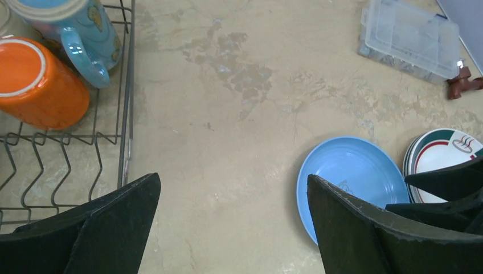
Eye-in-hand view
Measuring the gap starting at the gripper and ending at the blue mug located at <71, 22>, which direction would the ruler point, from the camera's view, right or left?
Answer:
left
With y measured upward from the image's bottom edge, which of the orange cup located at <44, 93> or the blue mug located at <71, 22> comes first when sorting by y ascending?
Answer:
the orange cup
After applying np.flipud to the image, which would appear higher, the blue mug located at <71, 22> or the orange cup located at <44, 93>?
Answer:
the orange cup
